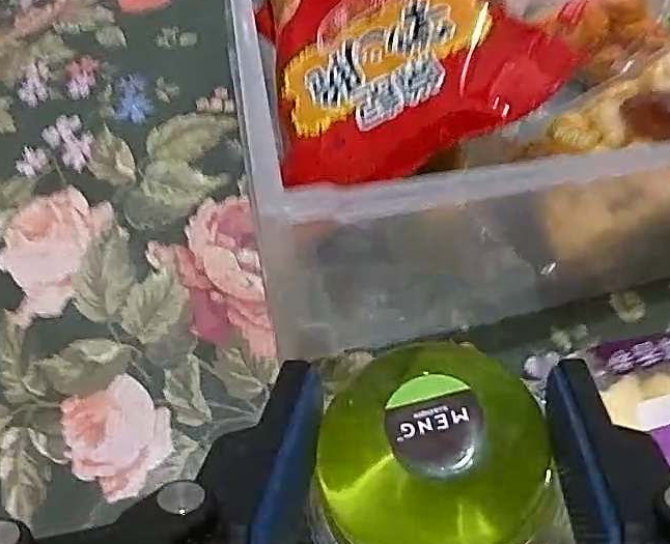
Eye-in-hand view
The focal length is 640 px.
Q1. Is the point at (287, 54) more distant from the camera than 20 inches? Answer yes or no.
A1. no

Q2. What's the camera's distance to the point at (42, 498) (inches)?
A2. 6.2

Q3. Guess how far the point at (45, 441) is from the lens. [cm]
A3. 16.7

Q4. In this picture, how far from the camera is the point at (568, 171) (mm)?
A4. 127

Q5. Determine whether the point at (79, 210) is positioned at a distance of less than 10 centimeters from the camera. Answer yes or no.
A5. no

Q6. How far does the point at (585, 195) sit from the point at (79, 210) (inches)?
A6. 6.5

